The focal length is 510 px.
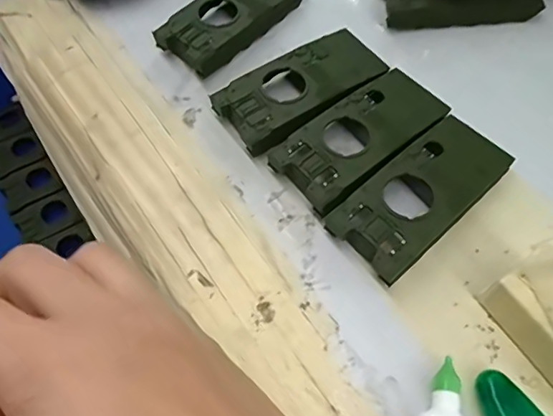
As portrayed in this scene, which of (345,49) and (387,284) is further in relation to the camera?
(345,49)

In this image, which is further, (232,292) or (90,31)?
(90,31)

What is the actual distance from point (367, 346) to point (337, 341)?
0.015 metres

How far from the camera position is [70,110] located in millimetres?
323

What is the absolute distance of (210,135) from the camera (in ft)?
1.035

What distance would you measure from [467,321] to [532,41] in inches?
8.02

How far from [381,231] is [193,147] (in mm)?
126

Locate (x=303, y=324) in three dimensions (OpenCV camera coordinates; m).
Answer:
(0.014, 0.059, 0.257)

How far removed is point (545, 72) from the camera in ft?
1.078

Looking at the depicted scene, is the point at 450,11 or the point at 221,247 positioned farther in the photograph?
the point at 450,11

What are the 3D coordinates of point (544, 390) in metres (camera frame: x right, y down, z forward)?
(0.124, 0.084, 0.236)

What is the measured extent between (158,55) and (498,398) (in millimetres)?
284

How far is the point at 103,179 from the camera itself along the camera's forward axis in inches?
11.78

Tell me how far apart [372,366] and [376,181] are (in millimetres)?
94

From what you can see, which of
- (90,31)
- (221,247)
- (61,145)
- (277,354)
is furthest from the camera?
(90,31)

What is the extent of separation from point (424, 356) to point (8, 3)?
38.0cm

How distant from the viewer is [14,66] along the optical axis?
0.361m

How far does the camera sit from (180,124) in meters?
0.319

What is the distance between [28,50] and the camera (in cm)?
35.8

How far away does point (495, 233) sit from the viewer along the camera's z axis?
0.904ft

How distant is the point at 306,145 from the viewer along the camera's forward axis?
0.936 ft

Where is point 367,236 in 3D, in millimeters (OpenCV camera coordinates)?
(46, 14, 256)

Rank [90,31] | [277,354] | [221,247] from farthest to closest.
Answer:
[90,31] > [221,247] > [277,354]
